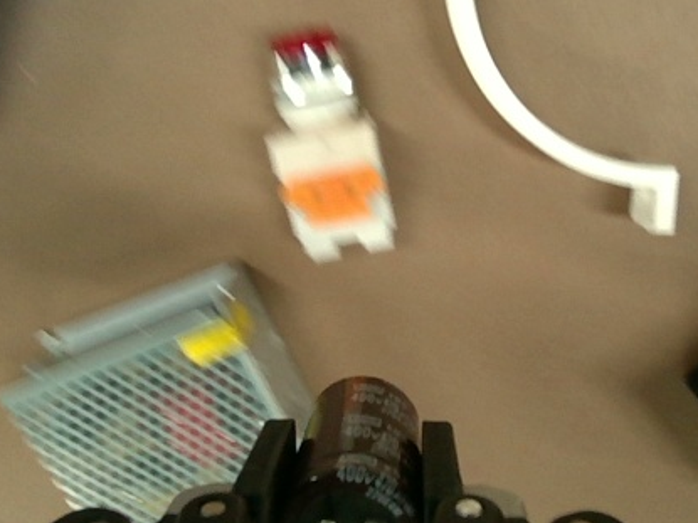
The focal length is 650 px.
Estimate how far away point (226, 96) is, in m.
0.250
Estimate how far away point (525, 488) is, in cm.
31.1
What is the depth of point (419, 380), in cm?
29.2
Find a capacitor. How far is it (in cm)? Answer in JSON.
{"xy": [352, 522], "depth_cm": 12.7}
